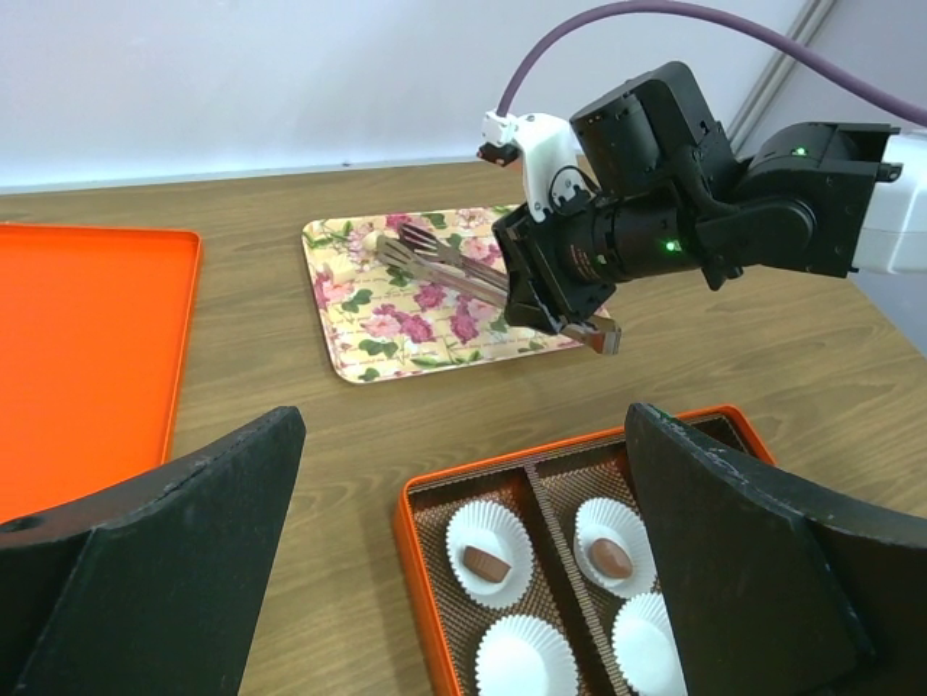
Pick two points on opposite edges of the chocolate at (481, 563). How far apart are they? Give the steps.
Real size ~ 3.5 cm
Edges: (464, 555), (506, 576)
Size in pixels = sqrt((506 - 464)**2 + (576 - 555)**2) = 47 px
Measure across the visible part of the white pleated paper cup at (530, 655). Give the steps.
Real size ~ 6.7 cm
Edges: (477, 655), (572, 655)
Size in pixels = 572 - 477 = 95 px
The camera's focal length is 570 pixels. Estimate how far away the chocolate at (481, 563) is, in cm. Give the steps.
Distance = focal length * real size / size in pixels = 570 * 3.5 / 47 = 42.4 cm
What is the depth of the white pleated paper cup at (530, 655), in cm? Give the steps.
Distance = focal length * real size / size in pixels = 570 * 6.7 / 95 = 40.2 cm
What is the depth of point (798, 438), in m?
0.58
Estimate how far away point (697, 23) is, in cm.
74.9
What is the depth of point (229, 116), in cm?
61.5
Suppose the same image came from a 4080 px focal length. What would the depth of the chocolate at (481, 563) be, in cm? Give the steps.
Distance = focal length * real size / size in pixels = 4080 * 3.5 / 47 = 303.8 cm
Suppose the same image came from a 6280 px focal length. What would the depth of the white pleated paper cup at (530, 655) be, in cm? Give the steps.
Distance = focal length * real size / size in pixels = 6280 * 6.7 / 95 = 442.9 cm
